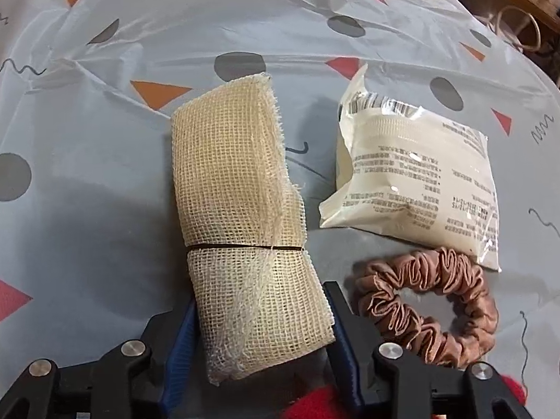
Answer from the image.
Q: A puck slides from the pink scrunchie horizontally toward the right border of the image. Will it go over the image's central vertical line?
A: no
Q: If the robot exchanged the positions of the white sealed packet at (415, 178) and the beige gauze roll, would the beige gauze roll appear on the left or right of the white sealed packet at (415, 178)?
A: right
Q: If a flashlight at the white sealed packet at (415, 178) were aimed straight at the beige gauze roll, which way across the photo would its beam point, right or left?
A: left
